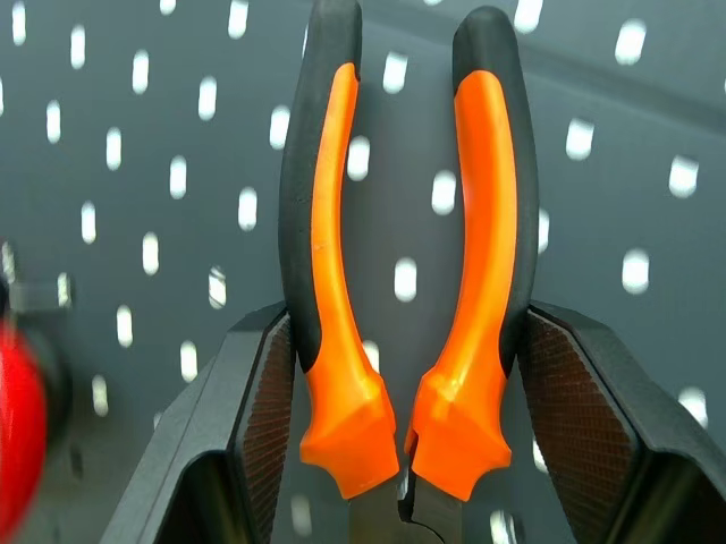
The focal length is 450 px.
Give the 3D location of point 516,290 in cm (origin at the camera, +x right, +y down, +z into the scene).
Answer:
(3.1, 0.4, 8.7)

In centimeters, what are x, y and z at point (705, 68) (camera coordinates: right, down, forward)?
(7.9, -4.6, 10.1)

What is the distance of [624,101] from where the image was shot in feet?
0.340

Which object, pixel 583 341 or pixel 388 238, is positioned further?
pixel 388 238

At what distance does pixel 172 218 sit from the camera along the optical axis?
0.396 feet

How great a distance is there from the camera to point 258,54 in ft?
0.382

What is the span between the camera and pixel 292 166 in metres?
0.088

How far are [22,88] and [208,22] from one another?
61mm

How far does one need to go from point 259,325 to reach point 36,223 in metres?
0.092

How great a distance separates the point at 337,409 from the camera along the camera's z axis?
3.30 inches

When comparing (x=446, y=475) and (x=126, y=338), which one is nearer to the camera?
(x=446, y=475)

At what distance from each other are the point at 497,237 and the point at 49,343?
127mm

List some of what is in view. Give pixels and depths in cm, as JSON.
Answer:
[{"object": "pliers", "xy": [481, 227], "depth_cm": 9.2}]

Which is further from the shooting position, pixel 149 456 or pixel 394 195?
pixel 394 195

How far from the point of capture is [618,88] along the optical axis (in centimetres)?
10.4

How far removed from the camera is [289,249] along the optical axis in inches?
3.43

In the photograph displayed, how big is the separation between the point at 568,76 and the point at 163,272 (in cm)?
11.4

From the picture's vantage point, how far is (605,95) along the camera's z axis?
0.342ft
